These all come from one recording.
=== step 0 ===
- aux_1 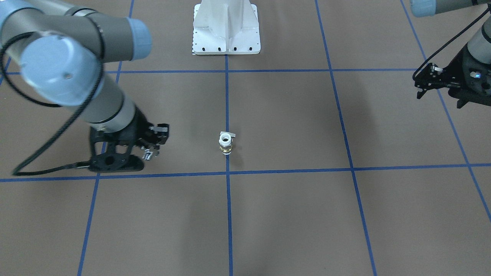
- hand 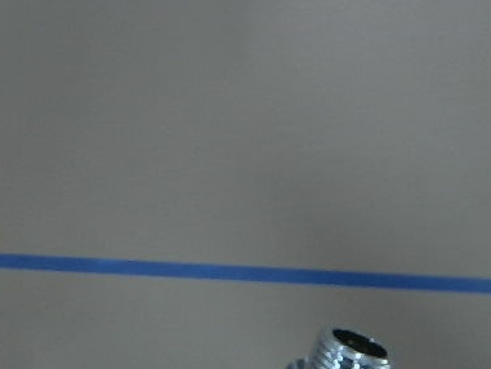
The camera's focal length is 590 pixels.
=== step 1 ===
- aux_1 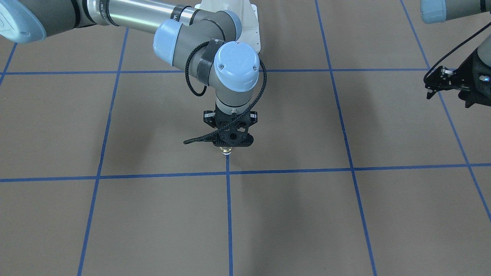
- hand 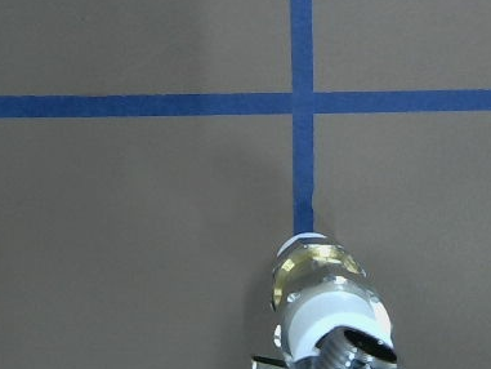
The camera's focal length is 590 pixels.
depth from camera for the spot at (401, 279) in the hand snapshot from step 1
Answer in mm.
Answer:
285 mm
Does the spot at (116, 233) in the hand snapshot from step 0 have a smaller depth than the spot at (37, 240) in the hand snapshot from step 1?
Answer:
Nope
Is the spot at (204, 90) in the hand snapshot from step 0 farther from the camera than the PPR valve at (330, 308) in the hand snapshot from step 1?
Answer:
Yep
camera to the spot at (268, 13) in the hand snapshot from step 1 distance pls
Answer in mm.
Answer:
262 mm
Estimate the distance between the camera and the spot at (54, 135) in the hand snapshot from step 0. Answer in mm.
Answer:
380 mm
